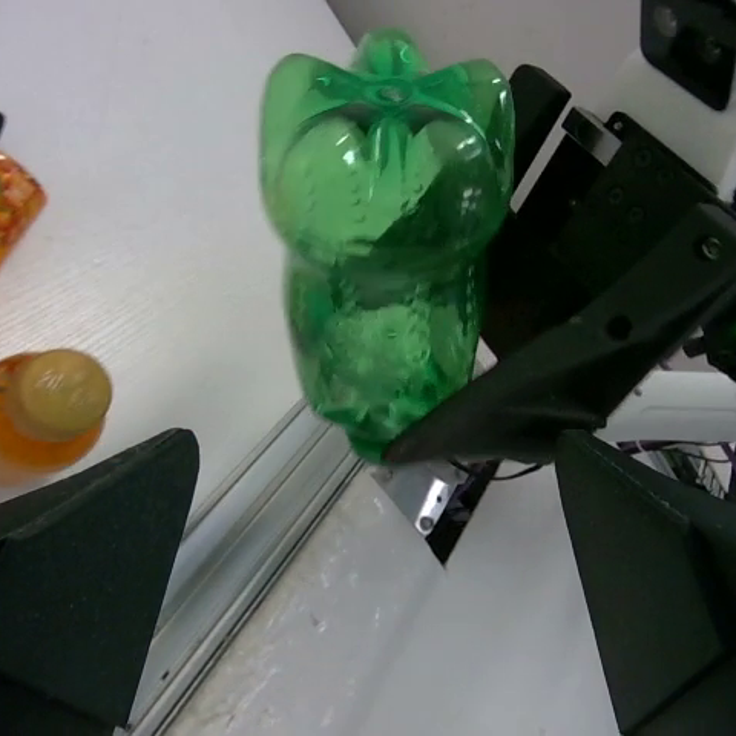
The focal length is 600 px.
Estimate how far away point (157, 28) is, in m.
0.487
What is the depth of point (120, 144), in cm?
43.7
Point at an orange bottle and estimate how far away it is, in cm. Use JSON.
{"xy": [28, 420], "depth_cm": 25.8}
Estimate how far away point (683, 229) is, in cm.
17.5
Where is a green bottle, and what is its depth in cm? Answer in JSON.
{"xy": [388, 152], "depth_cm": 12.4}
